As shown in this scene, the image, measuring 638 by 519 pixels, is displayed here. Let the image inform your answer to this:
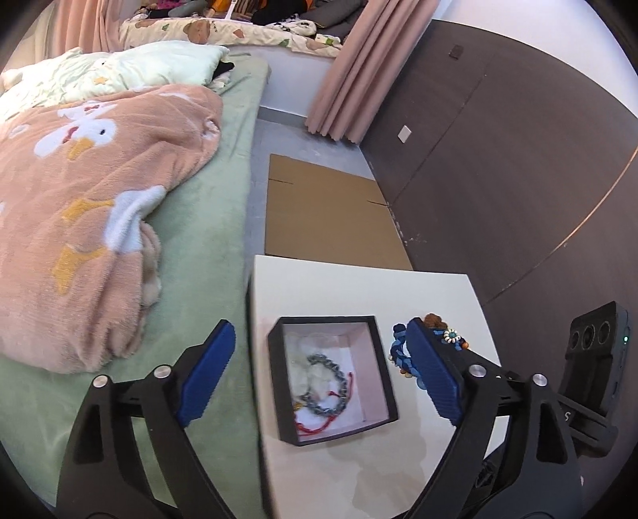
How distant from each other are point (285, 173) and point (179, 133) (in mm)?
906

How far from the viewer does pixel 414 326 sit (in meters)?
0.10

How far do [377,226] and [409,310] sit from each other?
35.84 inches

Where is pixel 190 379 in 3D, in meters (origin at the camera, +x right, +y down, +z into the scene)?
(-0.043, 0.042, 0.067)

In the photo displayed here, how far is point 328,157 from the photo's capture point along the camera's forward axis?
1.49 metres

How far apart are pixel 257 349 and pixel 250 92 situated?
31.39 inches

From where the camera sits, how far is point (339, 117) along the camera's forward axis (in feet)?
4.72

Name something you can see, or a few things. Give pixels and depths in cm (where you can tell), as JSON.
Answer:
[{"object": "black box", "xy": [381, 361], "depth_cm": 23.2}, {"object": "grey bracelet", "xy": [328, 369]}]

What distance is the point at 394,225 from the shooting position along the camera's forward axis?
4.230 ft

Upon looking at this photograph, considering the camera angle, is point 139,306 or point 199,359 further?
point 139,306

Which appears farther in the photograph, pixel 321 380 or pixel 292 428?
pixel 321 380

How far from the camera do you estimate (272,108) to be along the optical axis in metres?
1.47

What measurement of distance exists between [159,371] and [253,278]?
231 mm

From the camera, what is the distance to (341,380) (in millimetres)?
252

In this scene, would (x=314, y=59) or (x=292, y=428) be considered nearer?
(x=292, y=428)

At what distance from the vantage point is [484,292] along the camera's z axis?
0.74 m

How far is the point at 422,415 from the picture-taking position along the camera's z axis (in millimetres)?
257

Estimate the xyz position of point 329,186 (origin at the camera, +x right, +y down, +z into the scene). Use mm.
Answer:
(56, -373, 1285)
